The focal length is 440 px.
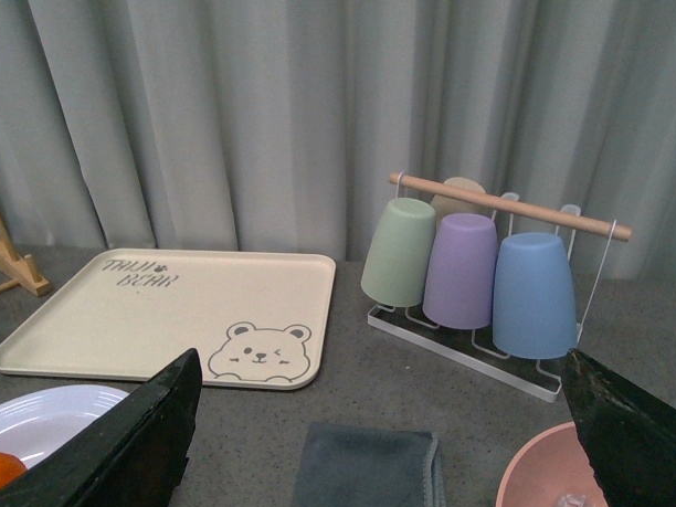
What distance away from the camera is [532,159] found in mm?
629

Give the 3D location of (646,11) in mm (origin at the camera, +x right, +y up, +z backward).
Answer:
(374, 293, -534)

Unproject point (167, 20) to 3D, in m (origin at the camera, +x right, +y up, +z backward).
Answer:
(-0.205, 0.280, -0.529)

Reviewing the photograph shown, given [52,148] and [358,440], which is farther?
[52,148]

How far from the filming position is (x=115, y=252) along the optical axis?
0.72 meters

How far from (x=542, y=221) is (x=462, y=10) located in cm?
29.8

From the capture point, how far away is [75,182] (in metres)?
0.68

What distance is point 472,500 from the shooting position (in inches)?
13.85

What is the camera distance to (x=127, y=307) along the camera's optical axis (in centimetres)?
59.6

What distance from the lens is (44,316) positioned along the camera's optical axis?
1.912ft

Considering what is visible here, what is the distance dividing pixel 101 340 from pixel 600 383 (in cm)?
57.6

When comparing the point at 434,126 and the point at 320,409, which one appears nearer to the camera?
the point at 320,409

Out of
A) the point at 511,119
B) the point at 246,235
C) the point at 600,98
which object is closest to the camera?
the point at 600,98

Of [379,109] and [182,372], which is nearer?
[182,372]

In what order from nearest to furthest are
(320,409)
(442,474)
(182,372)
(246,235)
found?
(182,372)
(442,474)
(320,409)
(246,235)

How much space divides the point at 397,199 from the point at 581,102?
0.29 metres

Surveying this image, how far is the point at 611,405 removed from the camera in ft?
0.27

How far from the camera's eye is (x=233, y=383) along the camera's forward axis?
0.46m

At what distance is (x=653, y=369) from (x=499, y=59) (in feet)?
1.33

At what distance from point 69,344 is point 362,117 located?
483 mm

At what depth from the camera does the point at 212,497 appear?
36.1 centimetres

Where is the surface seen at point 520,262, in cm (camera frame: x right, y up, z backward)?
(16.6, -0.8, -39.7)

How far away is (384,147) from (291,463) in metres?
0.42
